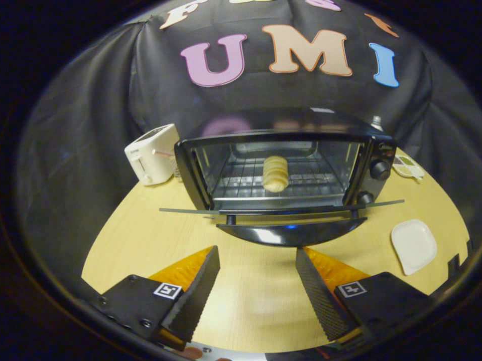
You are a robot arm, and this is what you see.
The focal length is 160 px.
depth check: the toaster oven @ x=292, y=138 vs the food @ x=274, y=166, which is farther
Checking the toaster oven @ x=292, y=138 against the food @ x=274, y=166, the farther from the camera turns out to be the food.
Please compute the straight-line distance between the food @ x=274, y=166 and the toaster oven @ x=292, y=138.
Measured point to point, the food @ x=274, y=166 and the toaster oven @ x=292, y=138 are 10.1 centimeters apart.
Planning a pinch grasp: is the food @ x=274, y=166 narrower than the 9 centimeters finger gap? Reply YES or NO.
YES
